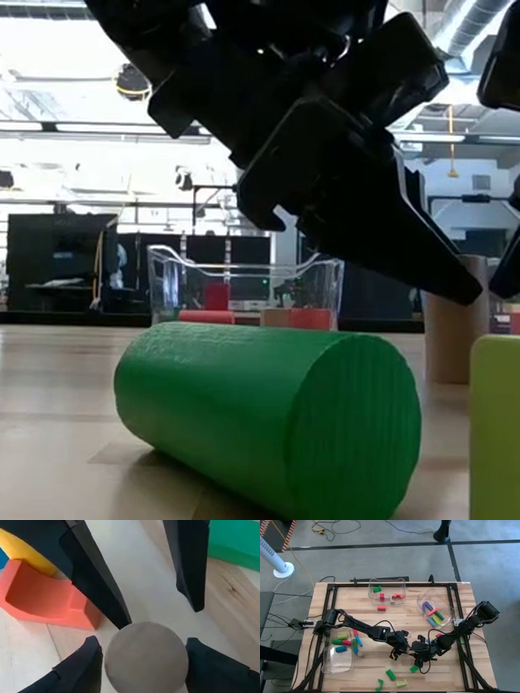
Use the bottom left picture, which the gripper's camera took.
What translation of the gripper, in its own frame, lands the fingertips on the green bar at [252, 542]? 76 millimeters right / 40 millimeters up / 67 millimeters forward
how far left right up down to get on the orange-red arch block at [42, 600] 59 millimeters left / 5 millimeters up
